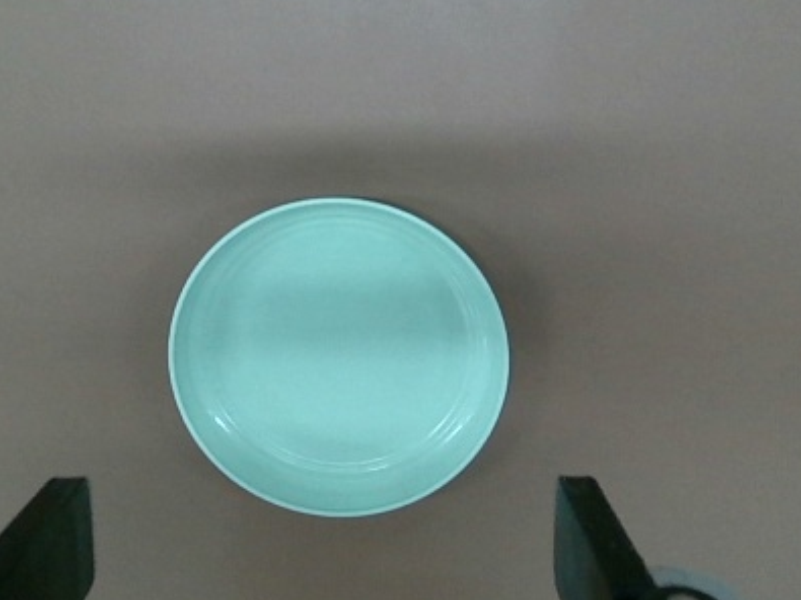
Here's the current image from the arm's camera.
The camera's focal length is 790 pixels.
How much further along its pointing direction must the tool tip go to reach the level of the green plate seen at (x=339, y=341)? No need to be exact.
The green plate seen at (x=339, y=341) is 0.30m ahead.
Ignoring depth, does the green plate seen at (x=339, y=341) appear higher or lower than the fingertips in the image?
The green plate seen at (x=339, y=341) is higher in the image.
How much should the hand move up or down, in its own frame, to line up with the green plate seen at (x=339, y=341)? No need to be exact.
Go 0.05m down.
